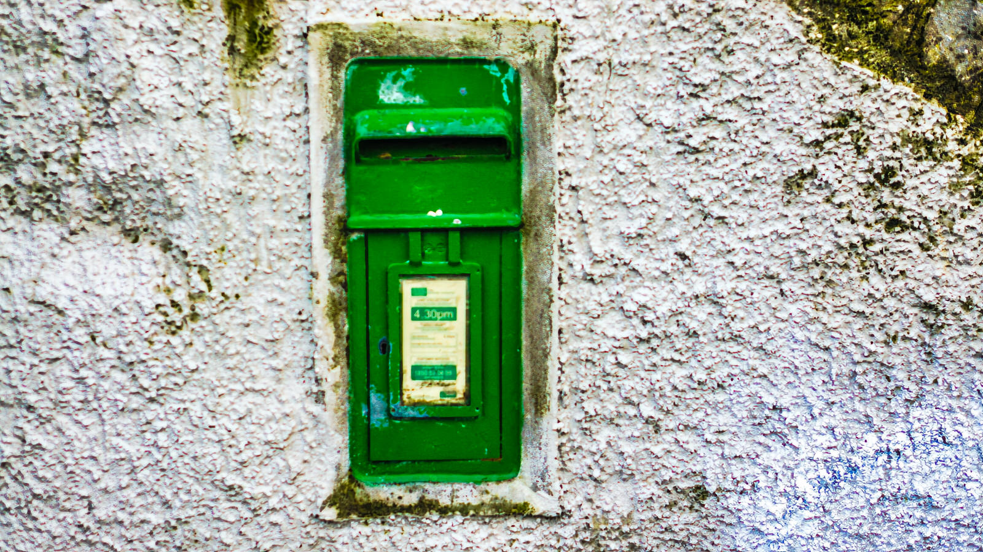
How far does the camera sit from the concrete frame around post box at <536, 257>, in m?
Somewhere near 0.937 m.
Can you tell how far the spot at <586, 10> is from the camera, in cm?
Close to 90.3 cm.
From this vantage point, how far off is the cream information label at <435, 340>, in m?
It's about 0.911 m away.
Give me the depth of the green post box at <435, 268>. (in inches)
Depth: 35.3 in.
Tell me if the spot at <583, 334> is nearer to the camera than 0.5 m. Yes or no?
No
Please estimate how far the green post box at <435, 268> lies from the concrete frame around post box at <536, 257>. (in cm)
About 15.1 cm.
